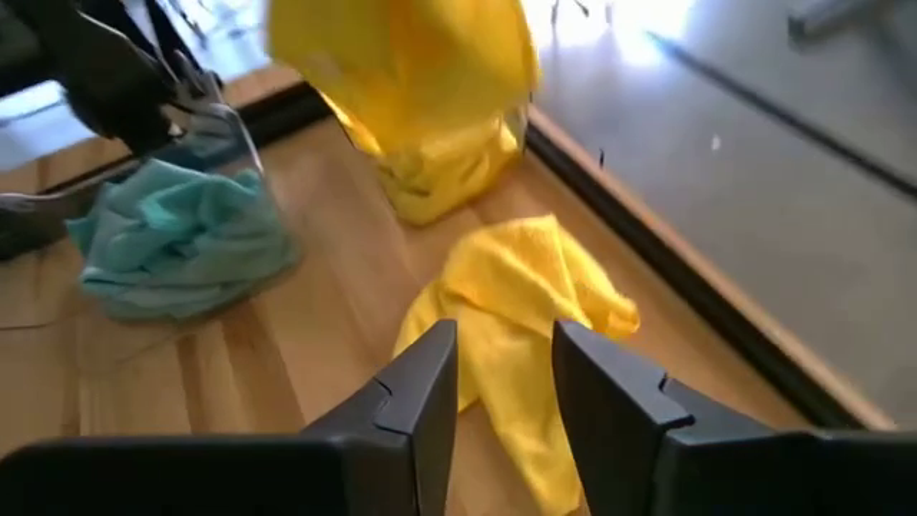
What lateral offset do the fingertips have to make up to be aligned with the yellow towel located at (523, 280)?
(A) right 3.5 centimetres
(B) left 3.5 centimetres
A
What's the depth of the yellow towel located at (523, 280) in this frame?
(A) 21.0 centimetres
(B) 38.9 centimetres
B
